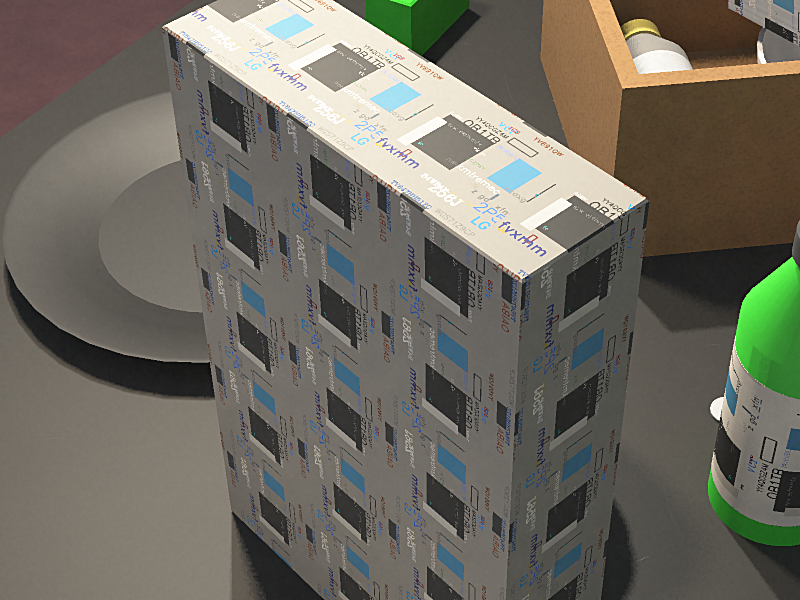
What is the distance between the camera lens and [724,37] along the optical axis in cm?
102.8

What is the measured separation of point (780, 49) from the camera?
984 mm

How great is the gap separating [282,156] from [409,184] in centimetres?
6.4

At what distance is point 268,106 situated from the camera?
0.538 metres

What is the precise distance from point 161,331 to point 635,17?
1.255 feet

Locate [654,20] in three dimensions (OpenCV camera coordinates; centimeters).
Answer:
(16.4, -18.1, 101.2)

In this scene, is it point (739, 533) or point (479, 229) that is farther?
point (739, 533)

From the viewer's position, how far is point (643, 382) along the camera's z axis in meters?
0.823

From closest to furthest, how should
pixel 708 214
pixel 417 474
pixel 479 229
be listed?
pixel 479 229 < pixel 417 474 < pixel 708 214

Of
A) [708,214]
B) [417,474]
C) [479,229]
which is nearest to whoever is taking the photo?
[479,229]

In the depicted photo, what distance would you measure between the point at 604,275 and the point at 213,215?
181 mm

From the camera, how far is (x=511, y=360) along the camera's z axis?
0.496m

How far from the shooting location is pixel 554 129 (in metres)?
0.980

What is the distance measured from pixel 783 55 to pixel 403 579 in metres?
0.496

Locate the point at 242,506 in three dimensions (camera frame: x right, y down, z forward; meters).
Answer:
(-0.075, 0.099, 0.750)

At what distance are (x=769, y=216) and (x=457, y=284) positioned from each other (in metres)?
0.432

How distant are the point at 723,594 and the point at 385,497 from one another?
0.197 metres

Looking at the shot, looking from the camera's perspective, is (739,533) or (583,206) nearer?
(583,206)

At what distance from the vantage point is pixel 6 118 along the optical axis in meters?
2.209

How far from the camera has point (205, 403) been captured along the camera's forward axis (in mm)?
817

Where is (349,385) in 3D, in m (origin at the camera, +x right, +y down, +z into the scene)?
(-0.019, 0.032, 0.595)

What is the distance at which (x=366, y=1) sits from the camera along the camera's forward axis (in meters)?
1.015
